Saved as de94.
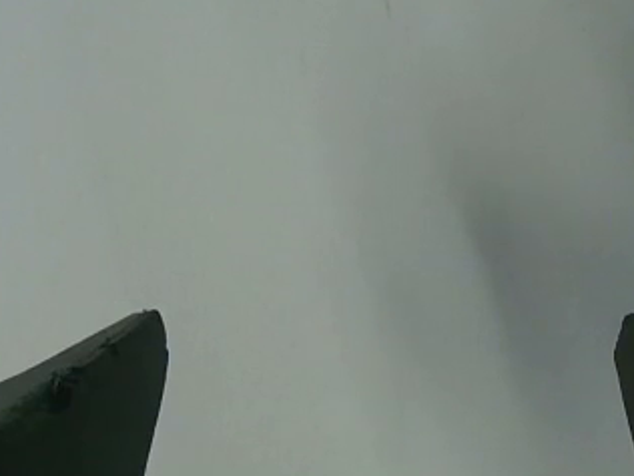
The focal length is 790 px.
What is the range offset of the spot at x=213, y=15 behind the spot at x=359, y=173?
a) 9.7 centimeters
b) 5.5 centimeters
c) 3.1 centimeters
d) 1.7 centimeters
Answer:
b
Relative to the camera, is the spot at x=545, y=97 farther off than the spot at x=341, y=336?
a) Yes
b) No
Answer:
b
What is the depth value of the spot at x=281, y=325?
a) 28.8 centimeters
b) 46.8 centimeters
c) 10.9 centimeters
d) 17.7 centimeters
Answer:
a
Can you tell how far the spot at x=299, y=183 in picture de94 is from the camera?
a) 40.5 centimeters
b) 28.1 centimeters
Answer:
b
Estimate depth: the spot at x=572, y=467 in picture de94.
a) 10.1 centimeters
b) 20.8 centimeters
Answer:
b
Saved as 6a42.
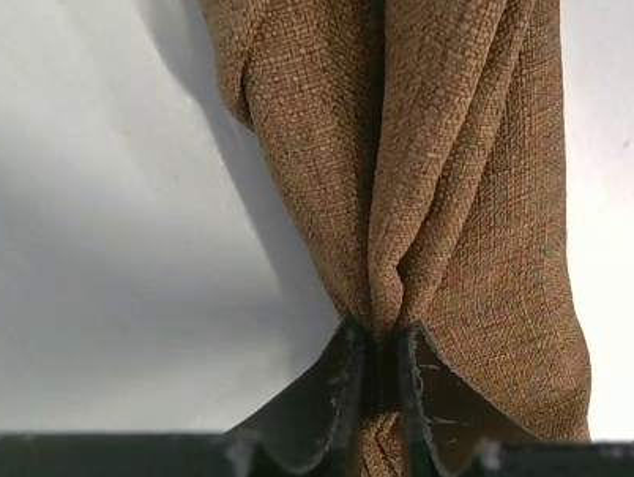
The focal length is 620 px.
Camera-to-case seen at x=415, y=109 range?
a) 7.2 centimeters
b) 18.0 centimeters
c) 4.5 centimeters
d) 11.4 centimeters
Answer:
d
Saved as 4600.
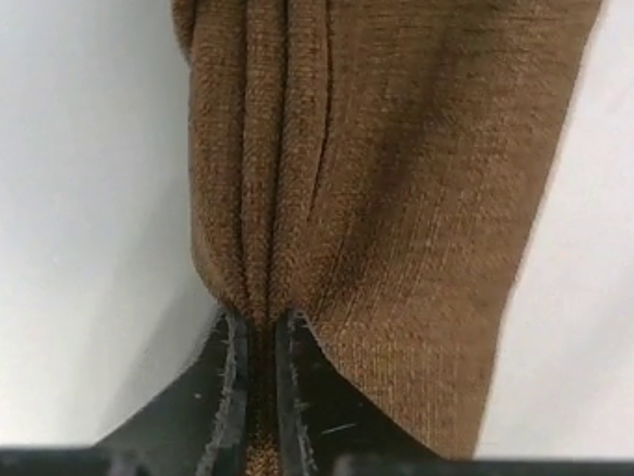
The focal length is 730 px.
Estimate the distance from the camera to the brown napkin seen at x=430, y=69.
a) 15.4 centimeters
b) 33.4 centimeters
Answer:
a
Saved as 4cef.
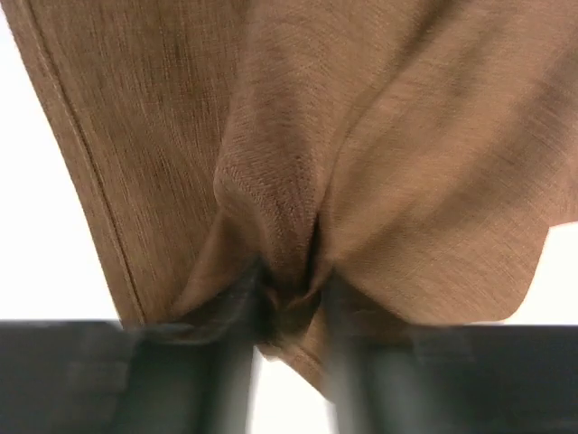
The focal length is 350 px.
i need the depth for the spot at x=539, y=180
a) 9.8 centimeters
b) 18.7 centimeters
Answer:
b
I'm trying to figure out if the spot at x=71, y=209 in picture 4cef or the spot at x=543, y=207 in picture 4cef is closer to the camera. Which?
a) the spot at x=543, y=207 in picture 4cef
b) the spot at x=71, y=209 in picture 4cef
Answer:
b
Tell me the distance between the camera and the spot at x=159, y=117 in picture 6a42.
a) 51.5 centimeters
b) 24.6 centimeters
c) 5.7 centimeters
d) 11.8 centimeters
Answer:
d
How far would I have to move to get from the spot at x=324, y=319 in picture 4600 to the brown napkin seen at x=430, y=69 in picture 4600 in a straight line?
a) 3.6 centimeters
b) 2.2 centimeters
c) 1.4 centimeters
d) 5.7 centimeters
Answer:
d
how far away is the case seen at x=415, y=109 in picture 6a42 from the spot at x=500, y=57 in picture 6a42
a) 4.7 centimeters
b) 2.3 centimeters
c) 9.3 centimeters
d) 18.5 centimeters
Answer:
b
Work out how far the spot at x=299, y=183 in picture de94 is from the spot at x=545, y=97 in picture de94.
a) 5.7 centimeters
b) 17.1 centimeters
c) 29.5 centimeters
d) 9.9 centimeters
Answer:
d
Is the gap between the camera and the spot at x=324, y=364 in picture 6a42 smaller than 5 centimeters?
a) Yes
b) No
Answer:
b
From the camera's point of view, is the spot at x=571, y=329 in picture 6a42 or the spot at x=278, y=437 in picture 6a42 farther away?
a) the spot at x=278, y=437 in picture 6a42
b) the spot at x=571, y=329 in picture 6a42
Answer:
b
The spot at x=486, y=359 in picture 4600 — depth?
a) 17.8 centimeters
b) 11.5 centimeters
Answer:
a
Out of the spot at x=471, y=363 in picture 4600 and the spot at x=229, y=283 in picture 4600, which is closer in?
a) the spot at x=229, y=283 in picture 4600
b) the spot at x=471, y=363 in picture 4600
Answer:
a
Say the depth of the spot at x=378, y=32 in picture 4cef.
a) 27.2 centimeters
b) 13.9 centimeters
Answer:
b
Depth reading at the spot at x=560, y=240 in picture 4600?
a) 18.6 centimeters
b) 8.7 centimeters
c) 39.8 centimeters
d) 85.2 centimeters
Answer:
a
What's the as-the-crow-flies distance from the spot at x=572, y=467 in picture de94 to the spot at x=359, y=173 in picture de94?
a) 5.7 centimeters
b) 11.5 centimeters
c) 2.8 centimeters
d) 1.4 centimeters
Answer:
b
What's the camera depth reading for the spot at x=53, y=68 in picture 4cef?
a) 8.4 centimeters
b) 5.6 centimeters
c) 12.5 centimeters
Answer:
c
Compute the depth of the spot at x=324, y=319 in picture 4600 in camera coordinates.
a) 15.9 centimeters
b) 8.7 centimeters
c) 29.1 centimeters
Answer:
a
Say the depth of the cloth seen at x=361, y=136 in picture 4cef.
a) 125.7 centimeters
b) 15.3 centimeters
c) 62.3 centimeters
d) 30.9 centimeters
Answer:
b
